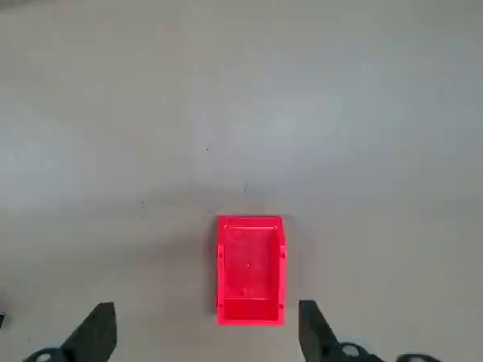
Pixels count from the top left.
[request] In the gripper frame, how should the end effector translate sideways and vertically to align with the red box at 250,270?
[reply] right by 51 millimeters, then down by 136 millimeters
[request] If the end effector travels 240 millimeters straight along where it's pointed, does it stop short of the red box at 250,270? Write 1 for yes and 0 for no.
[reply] 1
